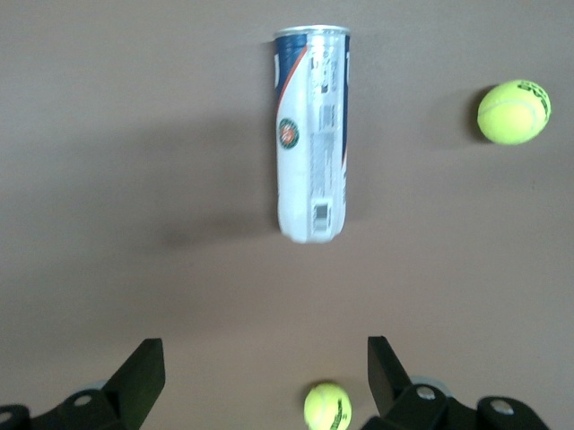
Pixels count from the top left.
Someone sharing the camera's viewpoint is told to glance toward the tennis ball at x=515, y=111. With 12 o'clock straight ahead, should they glance nearer 3 o'clock or 9 o'clock?
3 o'clock
Suppose a fan blew on the tennis ball from the side that faces away from the centre of the picture. Which way would it get pushed, left or right?
left
